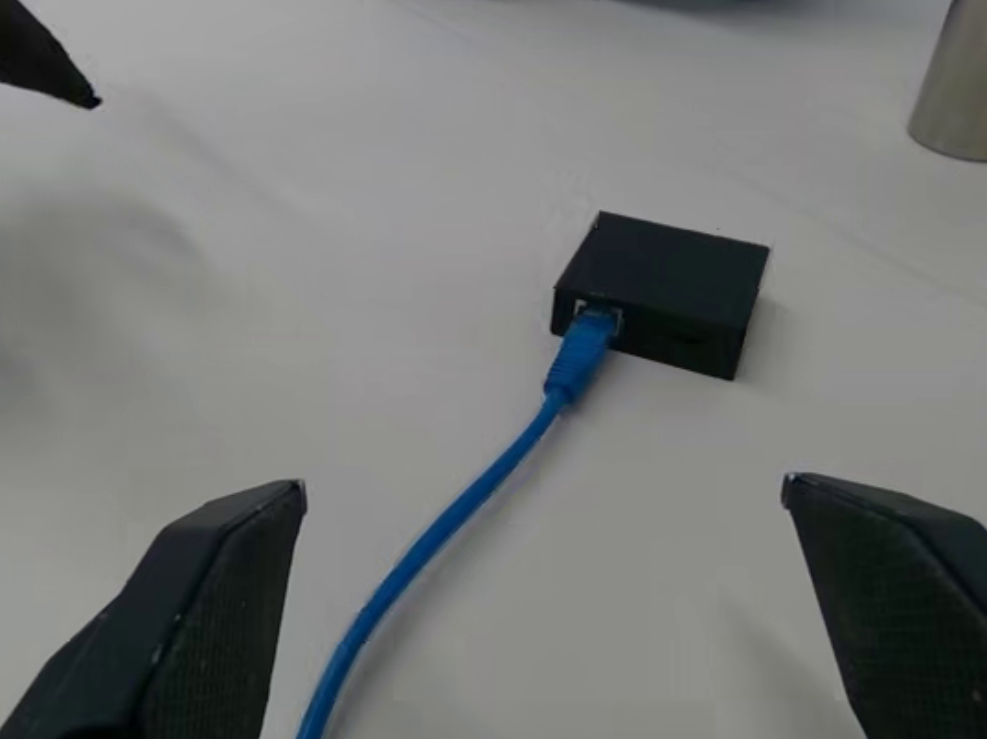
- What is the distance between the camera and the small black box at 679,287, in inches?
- 8.3 inches
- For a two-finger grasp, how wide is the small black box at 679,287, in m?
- 0.054 meters
